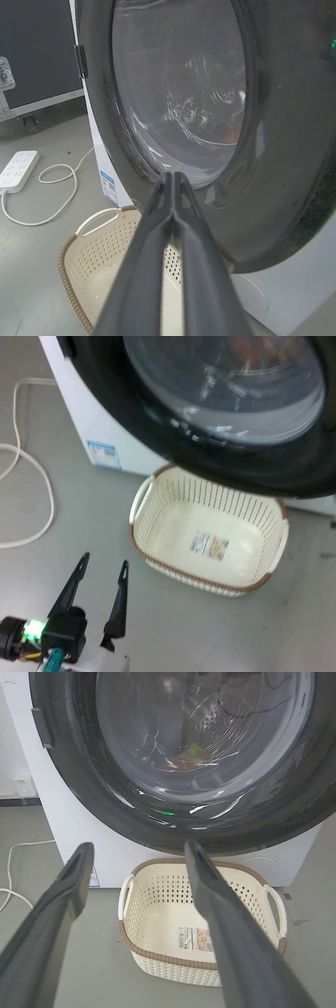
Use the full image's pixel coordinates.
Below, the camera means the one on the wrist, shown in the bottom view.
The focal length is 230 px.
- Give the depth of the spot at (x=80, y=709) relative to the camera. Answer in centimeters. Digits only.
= 35.1
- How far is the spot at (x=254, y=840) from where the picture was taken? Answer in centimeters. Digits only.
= 44.5
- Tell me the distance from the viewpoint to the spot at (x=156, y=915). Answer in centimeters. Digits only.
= 61.2
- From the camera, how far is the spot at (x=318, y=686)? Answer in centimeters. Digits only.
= 34.0
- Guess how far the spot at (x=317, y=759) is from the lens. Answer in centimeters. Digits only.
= 38.8
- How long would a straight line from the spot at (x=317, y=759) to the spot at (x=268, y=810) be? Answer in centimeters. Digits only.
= 10.9
